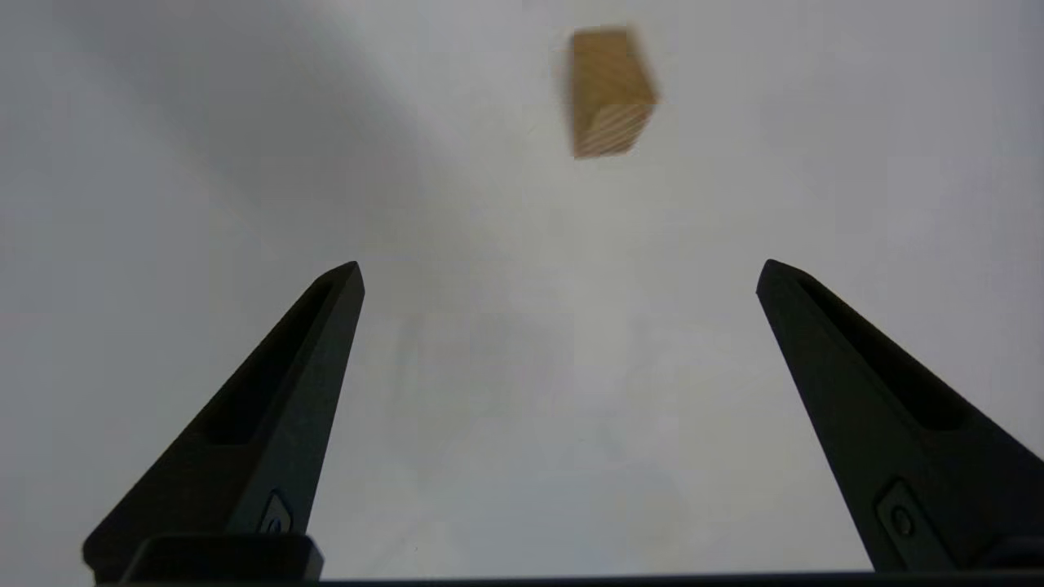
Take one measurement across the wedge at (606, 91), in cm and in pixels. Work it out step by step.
Physical size ≈ 3.6 cm
Edges: (567, 95), (656, 87)
Apparent size = √((656 − 567)² + (95 − 87)²) = 89 px
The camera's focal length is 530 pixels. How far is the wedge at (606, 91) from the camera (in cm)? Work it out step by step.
Depth = focal length × physical size / apparent size = 530 × 3.6 / 89 = 21.4 cm
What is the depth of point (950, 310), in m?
0.351
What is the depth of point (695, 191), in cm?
24.9
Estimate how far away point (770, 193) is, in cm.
26.4
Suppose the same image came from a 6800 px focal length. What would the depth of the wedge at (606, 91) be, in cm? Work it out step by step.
Depth = focal length × physical size / apparent size = 6800 × 3.6 / 89 = 275.1 cm
